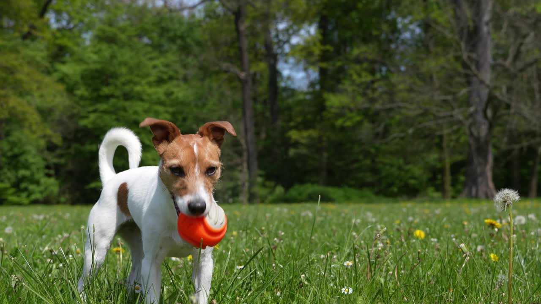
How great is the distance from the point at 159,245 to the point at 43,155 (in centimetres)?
3037

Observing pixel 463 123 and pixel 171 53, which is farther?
pixel 171 53

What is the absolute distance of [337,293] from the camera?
228 cm

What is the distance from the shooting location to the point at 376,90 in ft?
71.9

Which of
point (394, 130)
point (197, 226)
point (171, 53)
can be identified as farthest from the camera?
point (171, 53)

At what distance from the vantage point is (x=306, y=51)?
955 inches

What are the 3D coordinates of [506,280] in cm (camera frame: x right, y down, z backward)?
(140, 77, -254)

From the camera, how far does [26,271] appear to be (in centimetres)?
209

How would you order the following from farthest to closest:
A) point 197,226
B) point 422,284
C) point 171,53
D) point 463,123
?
point 171,53, point 463,123, point 422,284, point 197,226

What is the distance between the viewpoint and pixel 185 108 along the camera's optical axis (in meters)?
30.0

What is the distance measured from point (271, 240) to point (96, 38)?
32804mm

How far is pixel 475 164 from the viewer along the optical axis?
59.4ft

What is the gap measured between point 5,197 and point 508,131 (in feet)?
99.2

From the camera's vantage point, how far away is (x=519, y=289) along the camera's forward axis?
7.86 ft

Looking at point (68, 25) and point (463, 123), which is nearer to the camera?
point (463, 123)

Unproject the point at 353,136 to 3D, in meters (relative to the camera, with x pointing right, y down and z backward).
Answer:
(5.17, -0.98, -26.45)

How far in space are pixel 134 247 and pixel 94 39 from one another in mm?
33599

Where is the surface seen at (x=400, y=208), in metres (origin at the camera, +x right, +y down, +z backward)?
(3.39, 1.48, -11.16)

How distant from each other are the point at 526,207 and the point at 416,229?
673 centimetres

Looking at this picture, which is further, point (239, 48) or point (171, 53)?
point (171, 53)

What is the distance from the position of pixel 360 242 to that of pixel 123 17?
3622cm

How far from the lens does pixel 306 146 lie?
2711 cm

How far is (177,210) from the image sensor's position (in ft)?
7.15
